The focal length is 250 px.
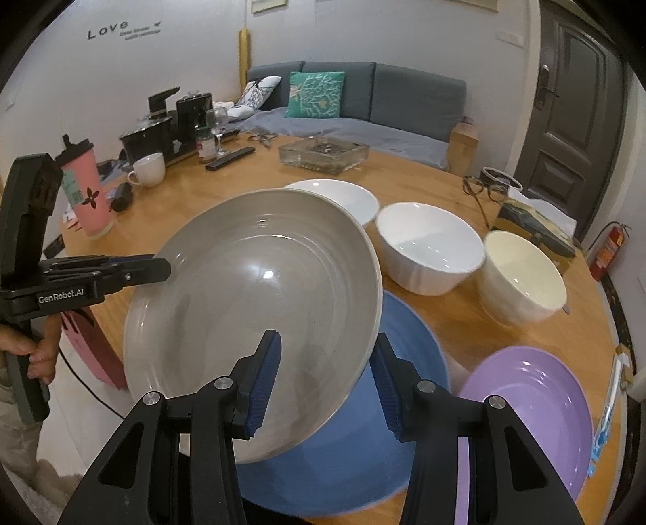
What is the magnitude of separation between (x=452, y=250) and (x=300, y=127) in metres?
1.283

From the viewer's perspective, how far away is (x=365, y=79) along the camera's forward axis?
1.272 m

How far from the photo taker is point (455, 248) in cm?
25.6

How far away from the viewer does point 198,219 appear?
196 millimetres

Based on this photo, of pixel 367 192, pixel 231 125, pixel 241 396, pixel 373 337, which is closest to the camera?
pixel 241 396

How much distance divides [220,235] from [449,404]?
8.00 inches

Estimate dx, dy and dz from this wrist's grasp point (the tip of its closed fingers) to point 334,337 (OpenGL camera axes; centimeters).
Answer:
(0.5, 0.3, -0.5)

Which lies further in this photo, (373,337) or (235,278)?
(235,278)

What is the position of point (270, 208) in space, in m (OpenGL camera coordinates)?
(-0.043, 0.055, -0.196)

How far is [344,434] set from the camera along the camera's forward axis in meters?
0.151

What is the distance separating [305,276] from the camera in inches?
6.62

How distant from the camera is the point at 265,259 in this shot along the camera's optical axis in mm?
186

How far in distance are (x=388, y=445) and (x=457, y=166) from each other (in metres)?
1.056

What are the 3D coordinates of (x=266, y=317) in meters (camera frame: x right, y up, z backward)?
(-0.037, -0.027, -0.160)

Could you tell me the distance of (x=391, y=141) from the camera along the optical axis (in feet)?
3.709

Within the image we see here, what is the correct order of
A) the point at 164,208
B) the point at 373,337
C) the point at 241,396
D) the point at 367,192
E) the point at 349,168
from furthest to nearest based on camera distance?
the point at 349,168, the point at 164,208, the point at 367,192, the point at 373,337, the point at 241,396

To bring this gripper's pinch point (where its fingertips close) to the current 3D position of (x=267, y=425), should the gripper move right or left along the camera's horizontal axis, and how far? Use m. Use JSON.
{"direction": "left", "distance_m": 0.029}

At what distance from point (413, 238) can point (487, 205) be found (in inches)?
11.86

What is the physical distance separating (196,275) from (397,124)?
1.639 meters

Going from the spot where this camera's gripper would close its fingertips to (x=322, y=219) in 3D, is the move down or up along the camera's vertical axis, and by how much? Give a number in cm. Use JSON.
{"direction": "up", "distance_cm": 7.7}

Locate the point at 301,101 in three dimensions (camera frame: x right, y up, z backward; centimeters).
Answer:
(-14.8, 121.9, -142.3)

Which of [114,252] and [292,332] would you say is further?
[114,252]

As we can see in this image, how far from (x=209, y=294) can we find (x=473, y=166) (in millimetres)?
1817

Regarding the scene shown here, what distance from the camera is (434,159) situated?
94.3cm

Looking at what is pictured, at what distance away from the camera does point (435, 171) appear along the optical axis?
1.751ft

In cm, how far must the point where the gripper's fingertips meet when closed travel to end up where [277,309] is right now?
4.7

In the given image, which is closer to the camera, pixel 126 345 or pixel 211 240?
pixel 126 345
